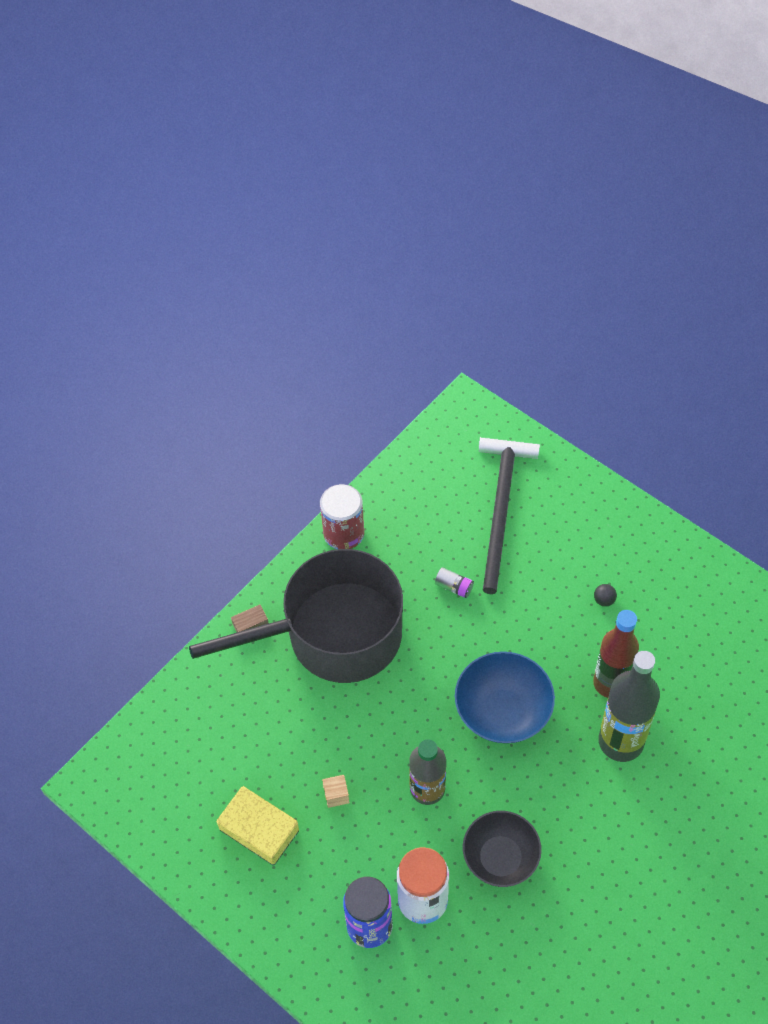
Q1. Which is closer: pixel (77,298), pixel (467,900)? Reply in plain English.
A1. Of pixel (77,298) and pixel (467,900), the camera is closer to pixel (467,900).

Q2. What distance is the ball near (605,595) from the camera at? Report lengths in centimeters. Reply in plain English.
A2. From where the picture was taken, the ball near (605,595) is about 254 centimetres away.

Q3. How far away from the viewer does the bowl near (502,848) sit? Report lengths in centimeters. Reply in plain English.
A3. The depth of the bowl near (502,848) is 234 centimetres.

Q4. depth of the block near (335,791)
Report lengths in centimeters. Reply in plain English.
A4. From the viewpoint of this photo, the block near (335,791) is 236 centimetres away.

